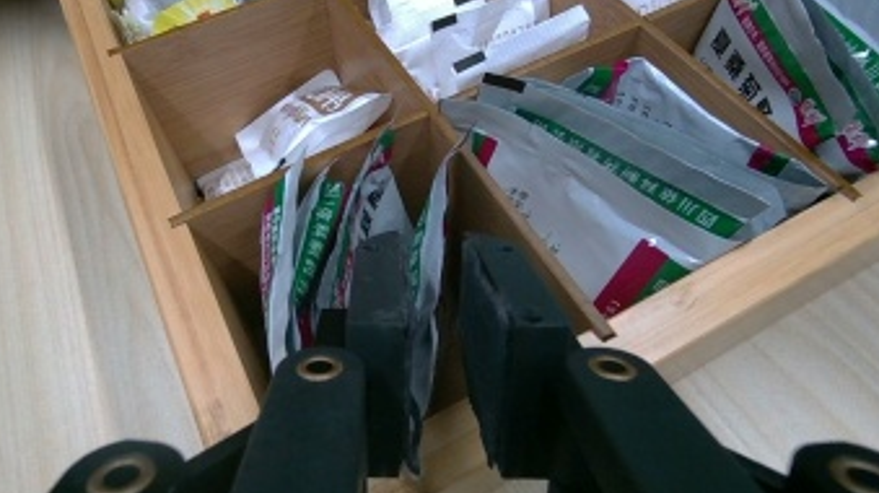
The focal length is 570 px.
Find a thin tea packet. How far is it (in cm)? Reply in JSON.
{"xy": [628, 84], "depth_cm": 15.7}
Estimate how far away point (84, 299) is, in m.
0.209
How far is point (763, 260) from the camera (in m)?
0.119
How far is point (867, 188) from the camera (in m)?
0.127
